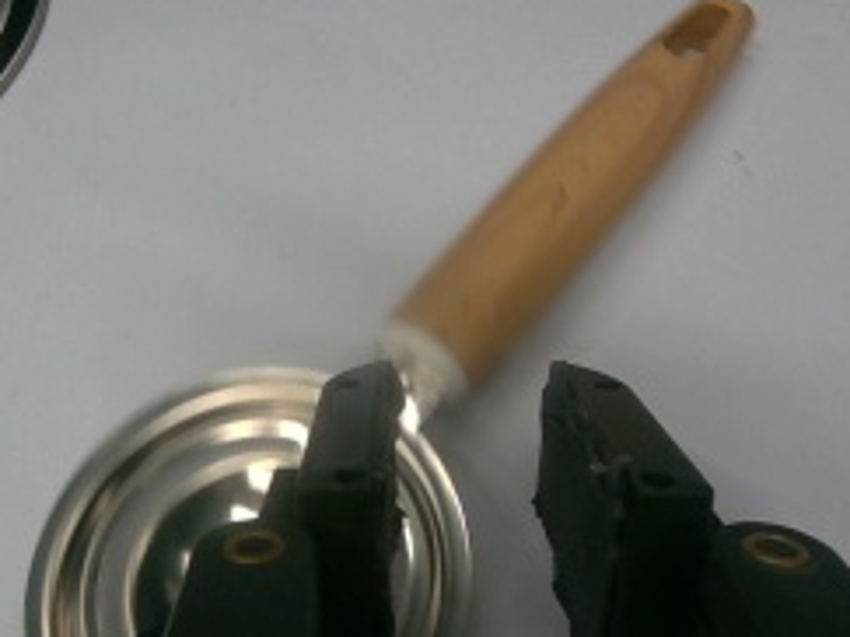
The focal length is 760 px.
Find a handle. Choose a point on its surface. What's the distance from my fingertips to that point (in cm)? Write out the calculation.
Where the fingertips would meet: pixel (454, 438), depth ≈ 11.2 cm
Handle: pixel (480, 299), depth ≈ 13.7 cm
Forward = object depth - fingertip depth = 13.7 - 11.2 = 2.5 cm
Right of the fingertips ≈ 0.7 cm
Down from the fingertips ≈ -2.4 cm
Distance = √(forward² + right² + down²) = √(2.5² + 0.7² + (-2.4)²) = 3.5 cm
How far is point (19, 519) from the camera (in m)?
0.147
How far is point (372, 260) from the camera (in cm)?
16.6
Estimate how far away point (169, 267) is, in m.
0.170
